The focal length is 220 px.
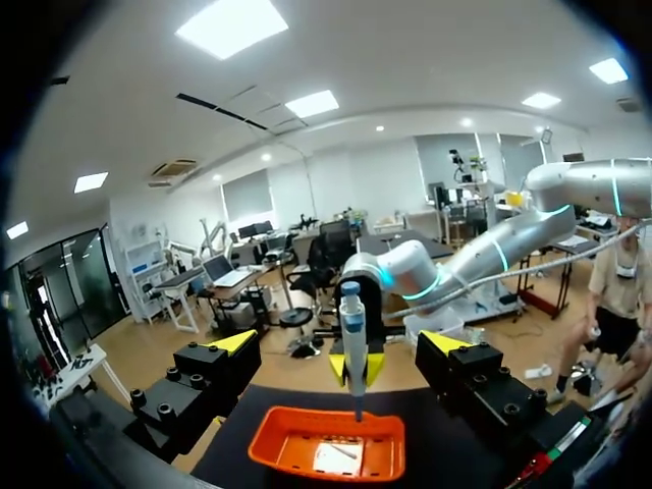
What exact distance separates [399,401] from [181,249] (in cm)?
262.0

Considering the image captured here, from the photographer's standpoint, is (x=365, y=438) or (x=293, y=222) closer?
(x=365, y=438)

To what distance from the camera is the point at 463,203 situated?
412.3 centimetres

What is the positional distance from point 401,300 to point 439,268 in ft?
5.375

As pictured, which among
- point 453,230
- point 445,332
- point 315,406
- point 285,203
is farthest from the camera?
point 285,203

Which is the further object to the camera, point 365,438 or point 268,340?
point 268,340

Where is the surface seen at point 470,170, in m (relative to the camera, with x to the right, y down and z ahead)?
(1.249, -0.784, 1.631)

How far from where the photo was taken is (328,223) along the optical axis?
124.51 inches

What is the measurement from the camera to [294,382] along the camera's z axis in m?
1.482

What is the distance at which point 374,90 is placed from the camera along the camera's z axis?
2.152 metres

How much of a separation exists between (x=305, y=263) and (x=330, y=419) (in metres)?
3.564

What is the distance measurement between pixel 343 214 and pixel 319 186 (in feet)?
4.852

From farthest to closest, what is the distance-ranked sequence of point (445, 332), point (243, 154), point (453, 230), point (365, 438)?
point (453, 230) > point (243, 154) > point (445, 332) > point (365, 438)

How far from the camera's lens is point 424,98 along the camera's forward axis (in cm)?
239.8

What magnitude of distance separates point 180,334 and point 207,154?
296.9 centimetres

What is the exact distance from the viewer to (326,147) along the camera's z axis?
447.2 centimetres

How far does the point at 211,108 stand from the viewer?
1.661m

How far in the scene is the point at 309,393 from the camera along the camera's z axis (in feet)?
1.707

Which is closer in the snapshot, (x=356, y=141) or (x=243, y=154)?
(x=243, y=154)

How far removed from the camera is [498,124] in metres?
3.008

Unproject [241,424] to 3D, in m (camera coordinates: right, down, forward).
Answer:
(-0.254, 0.458, 0.407)

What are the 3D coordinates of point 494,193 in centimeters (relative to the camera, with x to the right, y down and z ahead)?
(135.4, -52.6, 143.5)

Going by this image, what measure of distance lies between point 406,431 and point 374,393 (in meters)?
0.153
